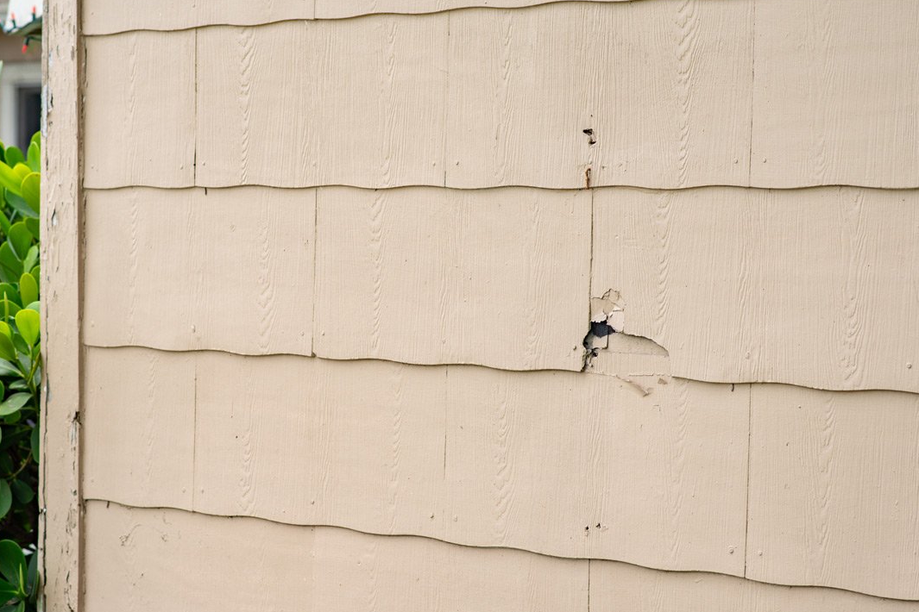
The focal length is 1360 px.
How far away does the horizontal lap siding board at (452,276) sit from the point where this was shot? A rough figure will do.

2.2 m

